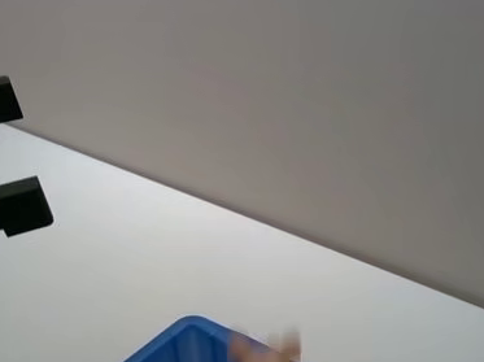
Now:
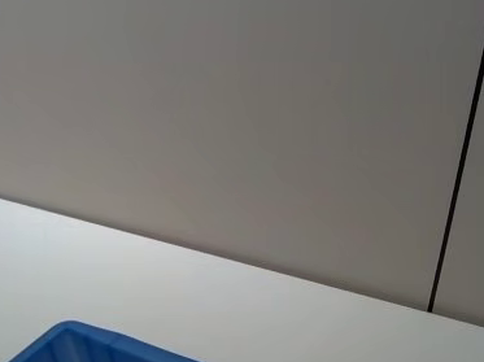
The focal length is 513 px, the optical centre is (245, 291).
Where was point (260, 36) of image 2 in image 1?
[437, 13]
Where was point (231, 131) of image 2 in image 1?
[381, 120]
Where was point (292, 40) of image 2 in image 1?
[478, 20]
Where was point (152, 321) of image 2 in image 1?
[269, 319]
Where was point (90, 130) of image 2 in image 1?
[219, 105]
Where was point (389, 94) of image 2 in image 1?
out of view
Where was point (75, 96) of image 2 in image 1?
[209, 68]
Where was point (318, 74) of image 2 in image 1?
out of view
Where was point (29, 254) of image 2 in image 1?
[142, 230]
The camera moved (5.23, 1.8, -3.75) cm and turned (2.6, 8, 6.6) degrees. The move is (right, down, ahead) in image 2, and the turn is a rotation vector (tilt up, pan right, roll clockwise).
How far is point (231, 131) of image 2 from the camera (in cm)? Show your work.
Same point in image 1: (381, 120)
Lens distortion: small
Without the rotation = (381, 120) rotated by (-2.6, -8, -6.6) degrees = (287, 139)
Shift in x = 287 - 231 = 56 px
Pixels from centre = 287 - 245 = 42 px
Depth = (focal length * move right - pixels from centre * move ahead) / shift = (513 * 5.23 - 42 * (-3.75)) / 56 = (2682.99 - (-157.5)) / 56 = 2840.49 / 56 = 50.7 cm
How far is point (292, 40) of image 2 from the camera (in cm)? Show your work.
Same point in image 1: (478, 20)
Lens distortion: small
Without the rotation = (478, 20) rotated by (-2.6, -8, -6.6) degrees = (364, 42)
Shift in x = 364 - 292 = 72 px
Pixels from centre = 364 - 245 = 119 px
Depth = (focal length * move right - pixels from centre * move ahead) / shift = (513 * 5.23 - 119 * (-3.75)) / 72 = (2682.99 - (-446.25)) / 72 = 3129.24 / 72 = 43.5 cm
